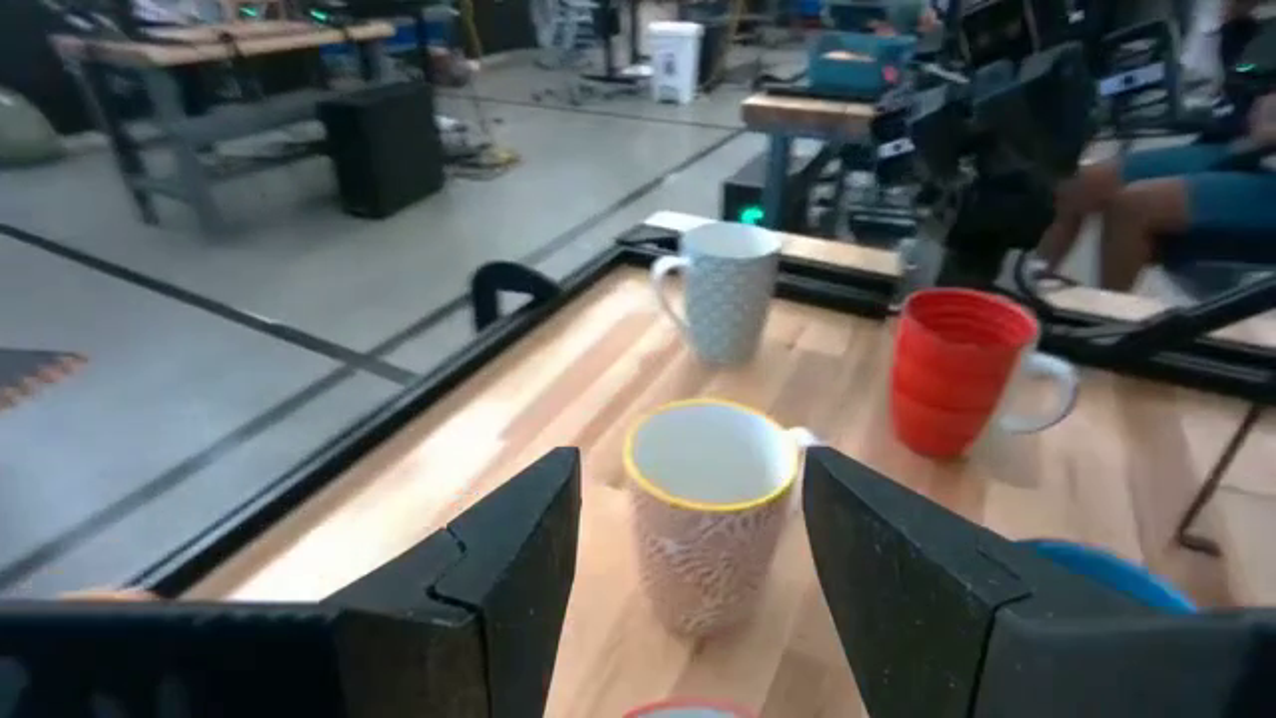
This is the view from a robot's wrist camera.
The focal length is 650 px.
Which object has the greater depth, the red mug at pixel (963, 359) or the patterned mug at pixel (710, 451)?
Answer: red mug
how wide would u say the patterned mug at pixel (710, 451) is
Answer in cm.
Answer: 7.4
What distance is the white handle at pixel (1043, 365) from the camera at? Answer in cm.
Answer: 41.9
